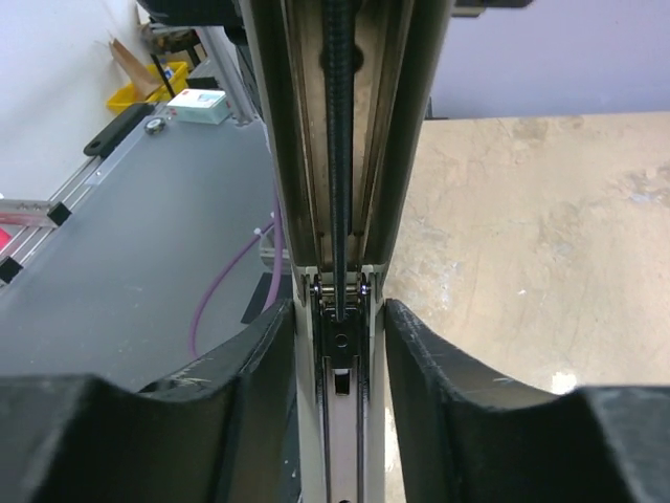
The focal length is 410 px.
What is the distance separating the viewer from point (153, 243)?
549 mm

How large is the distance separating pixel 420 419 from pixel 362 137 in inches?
2.39

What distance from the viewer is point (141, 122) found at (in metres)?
0.791

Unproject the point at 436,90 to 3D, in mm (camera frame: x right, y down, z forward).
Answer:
(135, -243, 596)

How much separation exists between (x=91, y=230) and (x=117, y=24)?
2.375 metres

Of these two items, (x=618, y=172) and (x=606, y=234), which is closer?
(x=606, y=234)

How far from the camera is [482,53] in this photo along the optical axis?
53.6 centimetres

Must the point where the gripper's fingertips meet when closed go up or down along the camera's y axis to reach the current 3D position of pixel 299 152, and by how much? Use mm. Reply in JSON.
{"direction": "up", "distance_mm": 42}

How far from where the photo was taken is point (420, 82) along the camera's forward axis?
8.2 centimetres

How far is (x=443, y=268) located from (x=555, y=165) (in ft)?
0.649

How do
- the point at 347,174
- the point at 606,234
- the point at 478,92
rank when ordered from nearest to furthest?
the point at 347,174 → the point at 606,234 → the point at 478,92

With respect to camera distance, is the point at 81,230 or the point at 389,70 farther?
the point at 81,230

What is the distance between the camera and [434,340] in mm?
101

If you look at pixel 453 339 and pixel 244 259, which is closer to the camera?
pixel 453 339

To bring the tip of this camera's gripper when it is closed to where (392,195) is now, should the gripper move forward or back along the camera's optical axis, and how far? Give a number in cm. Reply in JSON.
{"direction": "back", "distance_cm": 4.6}

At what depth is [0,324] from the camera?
51.8cm

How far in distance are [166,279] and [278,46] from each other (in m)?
0.469

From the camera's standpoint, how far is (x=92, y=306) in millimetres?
499

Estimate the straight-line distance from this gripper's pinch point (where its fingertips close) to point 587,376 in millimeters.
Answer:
273

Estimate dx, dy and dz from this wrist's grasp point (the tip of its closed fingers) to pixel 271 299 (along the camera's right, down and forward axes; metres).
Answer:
(-0.074, 0.026, 0.288)

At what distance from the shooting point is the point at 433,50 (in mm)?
78

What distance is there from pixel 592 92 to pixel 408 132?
56.7cm

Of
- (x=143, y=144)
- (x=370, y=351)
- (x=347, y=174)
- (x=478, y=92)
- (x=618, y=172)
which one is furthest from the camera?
(x=143, y=144)

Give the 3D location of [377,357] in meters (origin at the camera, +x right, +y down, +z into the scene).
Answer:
(0.011, 0.033, 0.137)

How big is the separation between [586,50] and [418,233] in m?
0.314

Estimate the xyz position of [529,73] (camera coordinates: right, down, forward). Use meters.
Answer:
(0.245, -0.242, 0.537)

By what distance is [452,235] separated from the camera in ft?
1.468
